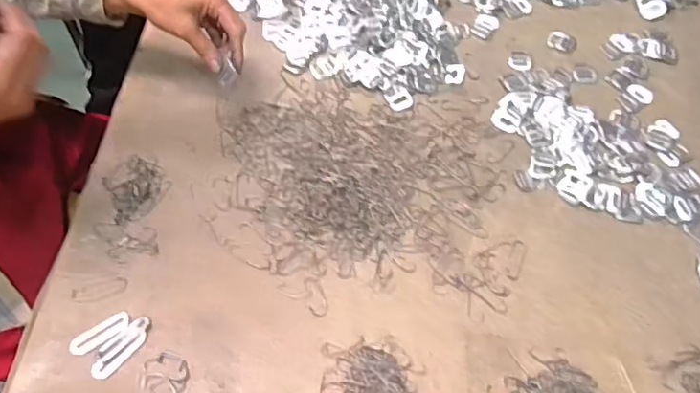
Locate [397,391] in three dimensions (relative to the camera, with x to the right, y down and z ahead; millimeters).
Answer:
(39, 163, 497)

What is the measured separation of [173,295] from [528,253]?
339mm

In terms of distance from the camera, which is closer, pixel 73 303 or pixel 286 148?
pixel 73 303

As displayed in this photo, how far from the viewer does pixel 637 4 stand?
76.7 cm

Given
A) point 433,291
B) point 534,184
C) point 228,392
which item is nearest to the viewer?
point 228,392

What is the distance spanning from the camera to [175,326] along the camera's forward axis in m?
0.520

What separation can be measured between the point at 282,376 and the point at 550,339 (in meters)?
0.237

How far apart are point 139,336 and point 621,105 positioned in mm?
570

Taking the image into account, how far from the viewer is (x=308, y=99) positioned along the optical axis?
0.666m

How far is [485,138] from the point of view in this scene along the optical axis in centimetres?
64.7

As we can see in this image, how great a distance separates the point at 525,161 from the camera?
2.054 feet

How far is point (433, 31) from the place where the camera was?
0.725 meters

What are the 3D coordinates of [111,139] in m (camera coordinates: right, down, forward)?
(-0.265, -0.064, 0.622)

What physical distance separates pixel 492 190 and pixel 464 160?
0.046m

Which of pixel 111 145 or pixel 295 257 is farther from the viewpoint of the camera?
pixel 111 145

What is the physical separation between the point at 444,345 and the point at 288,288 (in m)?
0.149

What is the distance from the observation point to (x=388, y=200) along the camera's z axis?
597 mm

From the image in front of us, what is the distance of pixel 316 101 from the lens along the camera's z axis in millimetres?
664

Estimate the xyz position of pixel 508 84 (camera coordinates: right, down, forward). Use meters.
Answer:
(0.182, -0.130, 0.684)

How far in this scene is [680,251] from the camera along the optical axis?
22.81 inches

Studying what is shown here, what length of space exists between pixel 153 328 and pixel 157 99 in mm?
274

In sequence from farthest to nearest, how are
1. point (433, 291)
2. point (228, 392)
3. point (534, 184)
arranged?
point (534, 184) → point (433, 291) → point (228, 392)

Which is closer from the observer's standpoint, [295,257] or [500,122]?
[295,257]
